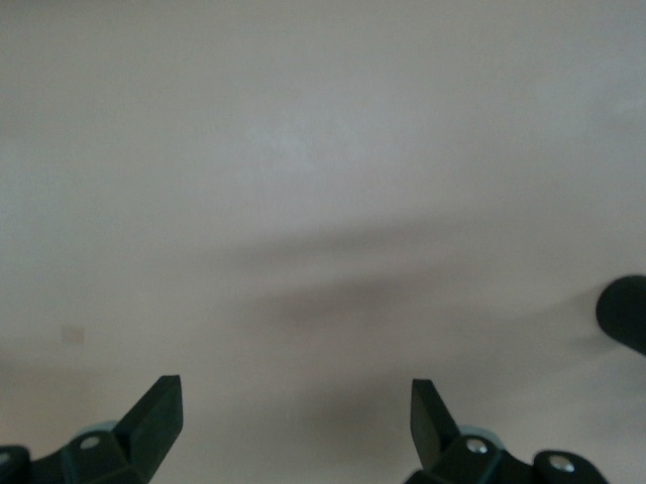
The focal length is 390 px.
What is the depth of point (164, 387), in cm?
13.7
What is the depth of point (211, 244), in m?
0.498
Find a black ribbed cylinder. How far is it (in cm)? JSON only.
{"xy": [622, 299], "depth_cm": 48.9}
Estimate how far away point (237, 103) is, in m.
0.474
